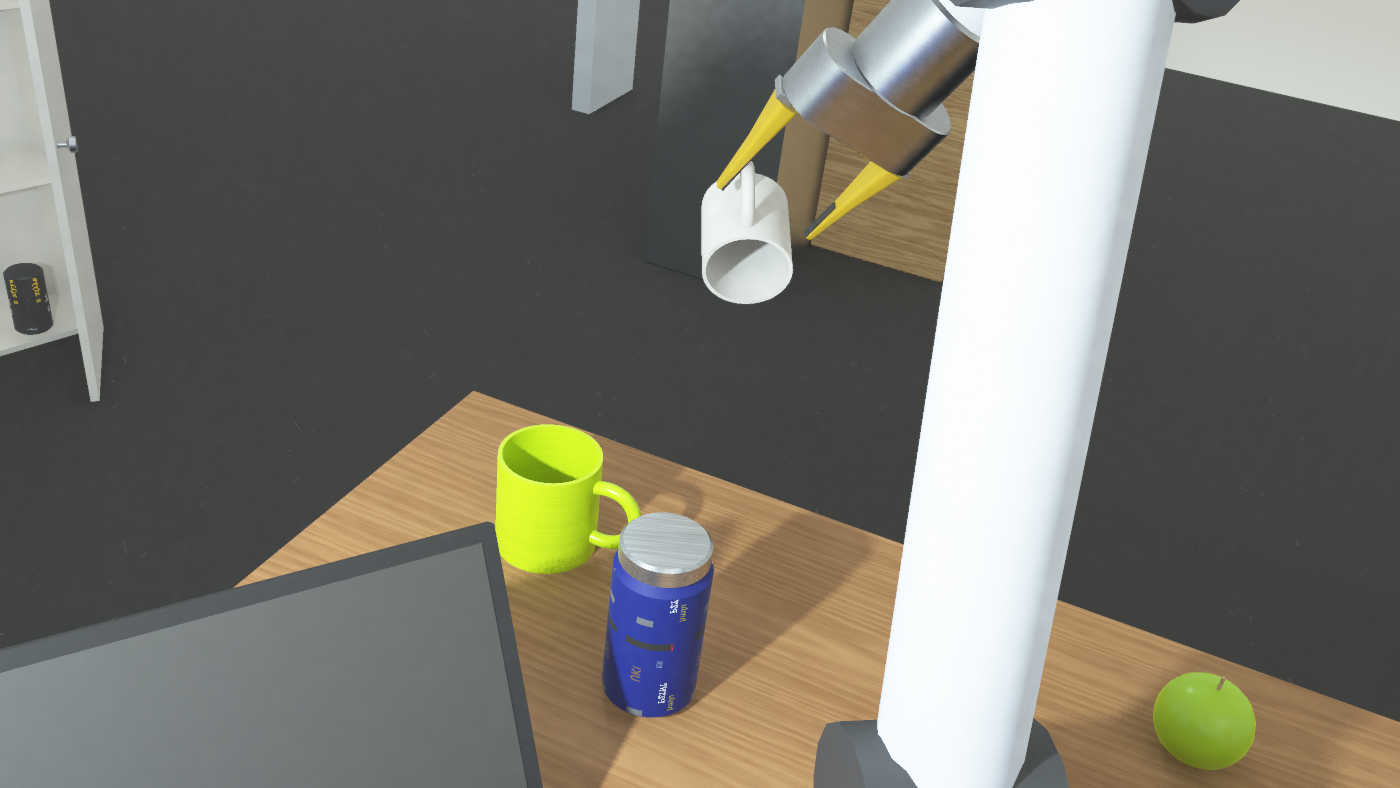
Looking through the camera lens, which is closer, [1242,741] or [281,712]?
[281,712]

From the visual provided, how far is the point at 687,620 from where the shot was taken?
74.8cm

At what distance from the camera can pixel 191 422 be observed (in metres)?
2.190

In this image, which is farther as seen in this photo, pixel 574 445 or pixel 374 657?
pixel 574 445

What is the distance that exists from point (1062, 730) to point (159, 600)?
1.433 metres

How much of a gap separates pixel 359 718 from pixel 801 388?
6.318 feet

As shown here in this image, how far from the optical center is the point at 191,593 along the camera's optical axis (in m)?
1.838

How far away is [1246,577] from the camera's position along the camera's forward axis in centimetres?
215.7

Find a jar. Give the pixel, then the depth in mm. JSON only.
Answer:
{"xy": [657, 614], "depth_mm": 739}

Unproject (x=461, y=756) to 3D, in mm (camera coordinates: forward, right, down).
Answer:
(663, -127, 193)

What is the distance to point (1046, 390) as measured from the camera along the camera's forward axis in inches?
19.43

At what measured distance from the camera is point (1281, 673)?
196.0cm

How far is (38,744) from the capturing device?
56.3 cm

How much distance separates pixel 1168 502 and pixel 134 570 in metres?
1.780

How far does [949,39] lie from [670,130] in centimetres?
195.7

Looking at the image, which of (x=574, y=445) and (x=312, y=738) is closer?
(x=312, y=738)

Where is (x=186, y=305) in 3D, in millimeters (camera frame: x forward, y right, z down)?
(2517, -1037, -179)

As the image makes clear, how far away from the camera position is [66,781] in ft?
1.868
